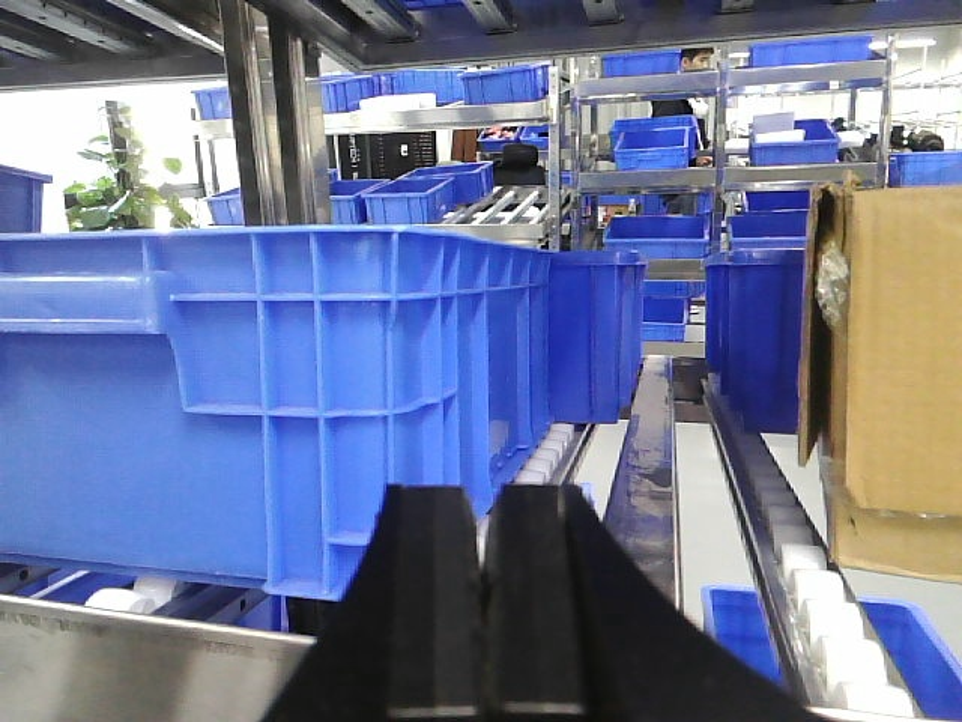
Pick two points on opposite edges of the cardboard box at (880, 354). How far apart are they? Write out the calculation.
True size ≈ 19.6 cm
Edges: (880, 190), (880, 569)
Size in pixels = 569 - 190 = 379 px
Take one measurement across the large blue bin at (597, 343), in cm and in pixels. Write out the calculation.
True size ≈ 17.0 cm
Edges: (597, 251), (597, 421)
Size in pixels = 421 - 251 = 170 px
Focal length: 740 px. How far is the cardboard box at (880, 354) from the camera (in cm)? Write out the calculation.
Distance from the camera = focal length * true size / size in pixels = 740 * 19.6 / 379 = 38.3 cm
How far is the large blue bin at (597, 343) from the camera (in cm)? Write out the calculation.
Distance from the camera = focal length * true size / size in pixels = 740 * 17.0 / 170 = 74.0 cm
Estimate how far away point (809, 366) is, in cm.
41.7
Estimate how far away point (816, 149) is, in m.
2.58
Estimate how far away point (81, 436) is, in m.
0.37
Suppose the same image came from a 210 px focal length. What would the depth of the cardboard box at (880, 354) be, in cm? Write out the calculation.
Distance from the camera = focal length * true size / size in pixels = 210 * 19.6 / 379 = 10.9 cm
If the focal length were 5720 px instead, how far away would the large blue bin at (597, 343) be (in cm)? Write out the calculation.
Distance from the camera = focal length * true size / size in pixels = 5720 * 17.0 / 170 = 572.0 cm
